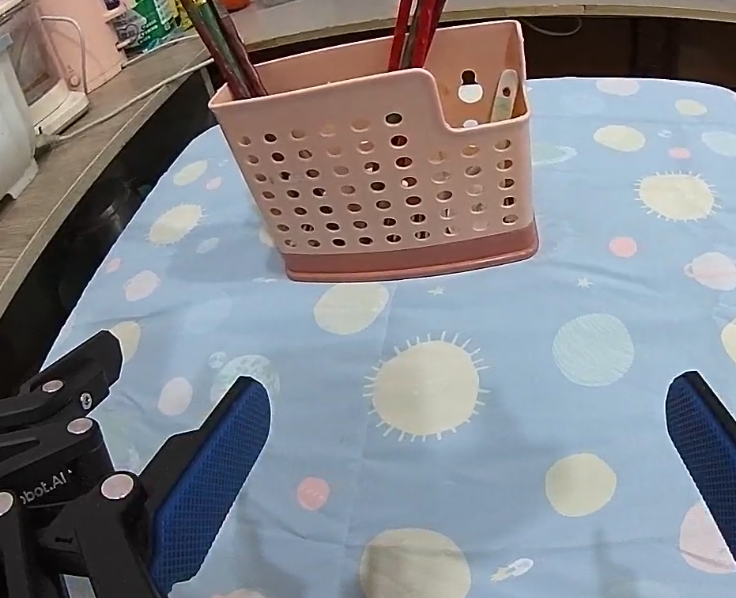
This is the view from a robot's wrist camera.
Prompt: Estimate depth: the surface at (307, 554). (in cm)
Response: Roughly 23.2 centimetres.

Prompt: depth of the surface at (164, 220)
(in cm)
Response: Roughly 47.0 centimetres.

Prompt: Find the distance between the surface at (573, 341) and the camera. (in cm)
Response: Roughly 26.5 centimetres.

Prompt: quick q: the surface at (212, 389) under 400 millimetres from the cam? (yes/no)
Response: Yes.

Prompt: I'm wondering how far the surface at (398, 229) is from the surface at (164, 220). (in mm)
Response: Roughly 284 millimetres.

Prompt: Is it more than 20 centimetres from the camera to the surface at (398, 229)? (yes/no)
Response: Yes.

